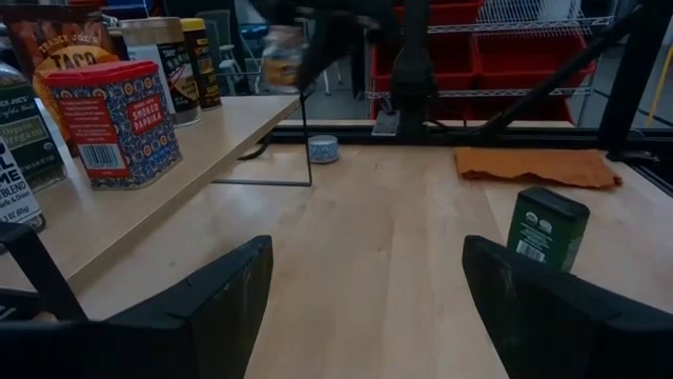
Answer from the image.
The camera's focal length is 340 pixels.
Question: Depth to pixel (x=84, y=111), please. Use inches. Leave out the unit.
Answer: 8.9

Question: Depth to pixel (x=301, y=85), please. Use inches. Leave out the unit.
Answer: 13.5

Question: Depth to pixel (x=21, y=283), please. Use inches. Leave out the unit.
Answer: 6.5

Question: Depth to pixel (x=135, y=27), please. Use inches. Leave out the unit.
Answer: 13.7

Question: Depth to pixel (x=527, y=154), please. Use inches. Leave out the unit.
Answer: 24.1

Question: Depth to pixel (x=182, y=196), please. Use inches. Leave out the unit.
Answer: 9.7

